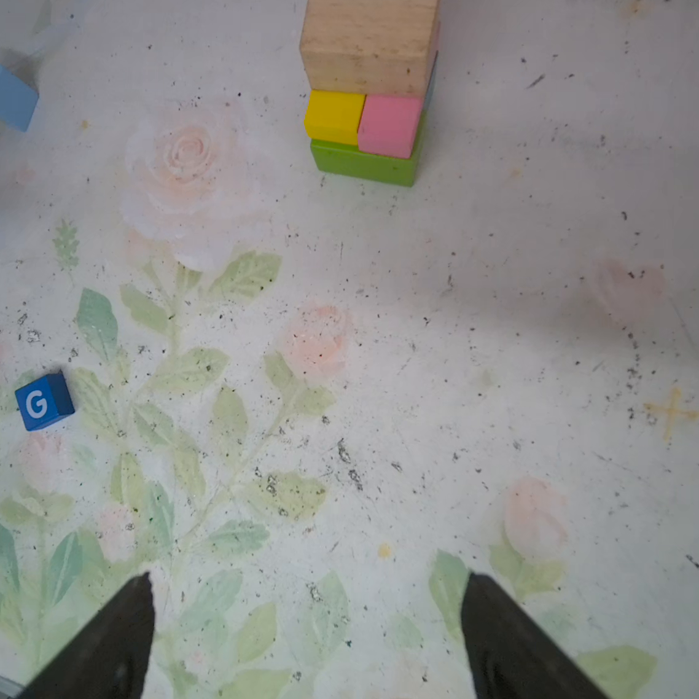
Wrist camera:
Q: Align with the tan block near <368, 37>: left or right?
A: right
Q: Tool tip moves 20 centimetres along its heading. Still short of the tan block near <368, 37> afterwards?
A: no
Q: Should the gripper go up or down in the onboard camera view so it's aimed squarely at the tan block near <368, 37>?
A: up
